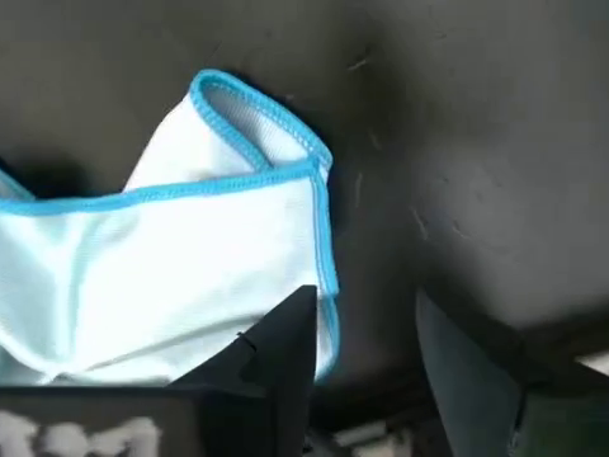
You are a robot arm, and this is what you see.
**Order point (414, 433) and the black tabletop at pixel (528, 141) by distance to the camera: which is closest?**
the black tabletop at pixel (528, 141)

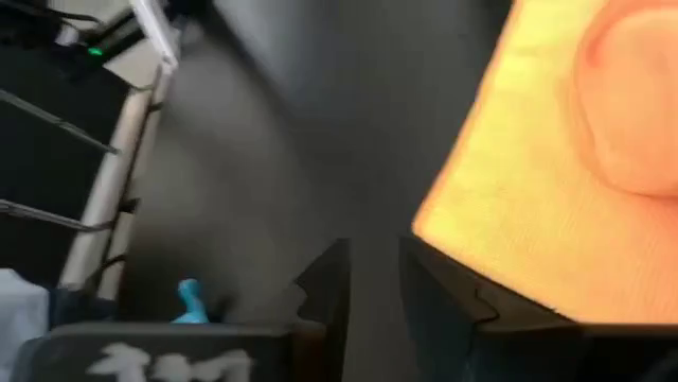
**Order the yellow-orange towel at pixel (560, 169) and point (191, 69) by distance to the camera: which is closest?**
the yellow-orange towel at pixel (560, 169)

